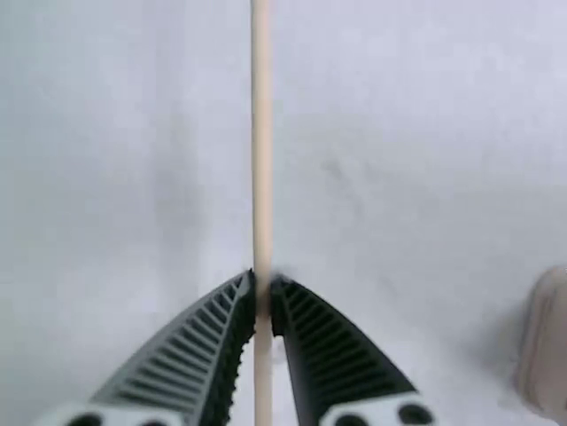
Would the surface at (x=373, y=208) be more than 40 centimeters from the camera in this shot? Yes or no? no
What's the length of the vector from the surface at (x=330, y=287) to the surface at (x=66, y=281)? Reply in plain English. 11.6 centimeters
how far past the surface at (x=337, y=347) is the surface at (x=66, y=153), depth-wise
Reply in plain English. The surface at (x=66, y=153) is 7.2 centimeters farther back.
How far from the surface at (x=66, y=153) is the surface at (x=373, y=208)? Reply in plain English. My estimate is 13.2 centimeters.
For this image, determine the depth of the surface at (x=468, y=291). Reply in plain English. Its depth is about 17.3 centimeters.
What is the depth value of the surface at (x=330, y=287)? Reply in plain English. The camera is 17.5 centimeters from the surface at (x=330, y=287).
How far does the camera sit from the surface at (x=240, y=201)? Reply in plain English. Estimated at 17.3 centimeters.
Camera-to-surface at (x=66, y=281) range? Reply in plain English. That's 17.8 centimeters.
